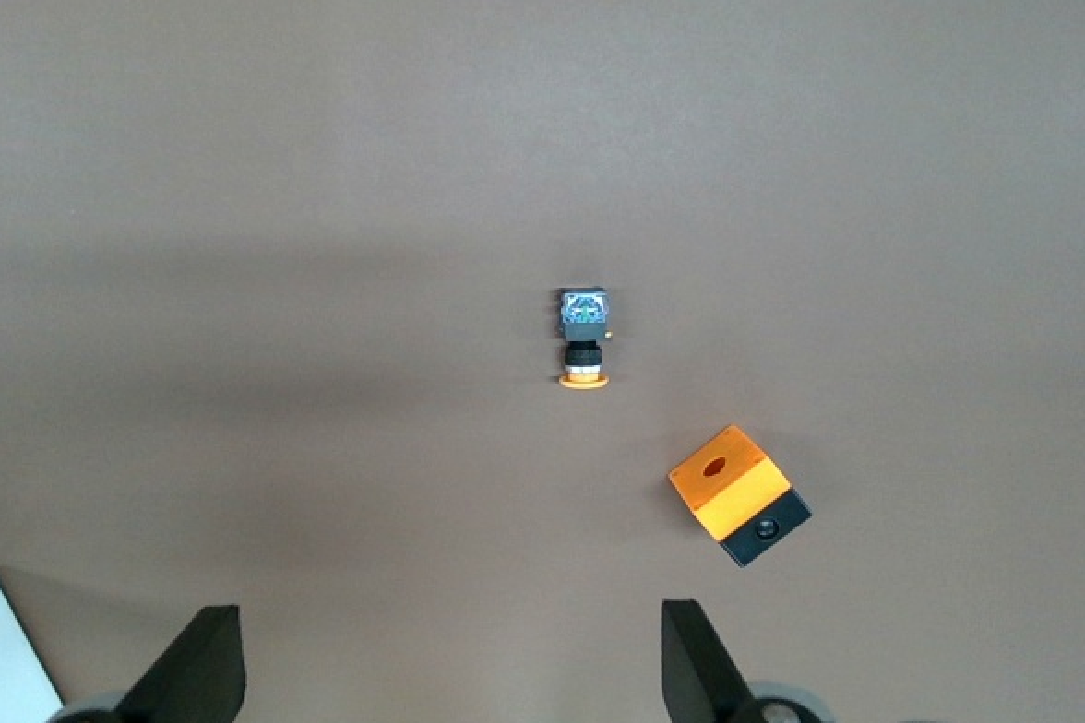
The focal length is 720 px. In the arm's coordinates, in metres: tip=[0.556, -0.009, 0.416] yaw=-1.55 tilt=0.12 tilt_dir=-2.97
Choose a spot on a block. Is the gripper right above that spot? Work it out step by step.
Block: pixel (735, 489)
Where the gripper would land: (470, 309)
Error right in the image ≈ 0.197 m
Error up in the image ≈ -0.129 m
Image right, in the arm's axes = (cos(yaw), sin(yaw)) = (cos(-1.55), sin(-1.55)) = (0.021, -1.000)
Image up, in the arm's axes = (-sin(yaw), cos(yaw)) = (1.000, 0.021)
Move = error right · image right + error up · image up = 0.197 · (0.021, -1.000) + (-0.129) · (1.000, 0.021) = (-0.125, -0.200) m
Target = tip + move = (0.556, -0.009) + (-0.125, -0.200) = (0.431, -0.209) m
Distance to move = √((-0.125)² + (-0.200)²) = 0.236 m
Lined up (within 0.02 m)? 0.236 ≥ 0.02, so no
